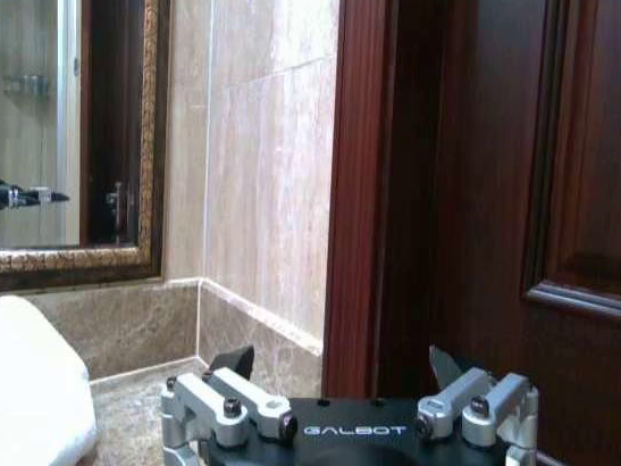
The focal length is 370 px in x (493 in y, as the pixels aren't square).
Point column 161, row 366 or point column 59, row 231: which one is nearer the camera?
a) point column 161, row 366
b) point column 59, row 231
a)
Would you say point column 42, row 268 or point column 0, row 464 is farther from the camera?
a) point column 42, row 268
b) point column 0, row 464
a)
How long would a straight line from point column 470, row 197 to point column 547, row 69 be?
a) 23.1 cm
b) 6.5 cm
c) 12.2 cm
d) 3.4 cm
c)
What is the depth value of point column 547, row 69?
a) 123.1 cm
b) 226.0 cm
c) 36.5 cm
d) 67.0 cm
c)
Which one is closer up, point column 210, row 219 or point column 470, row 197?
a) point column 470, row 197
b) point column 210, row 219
a)
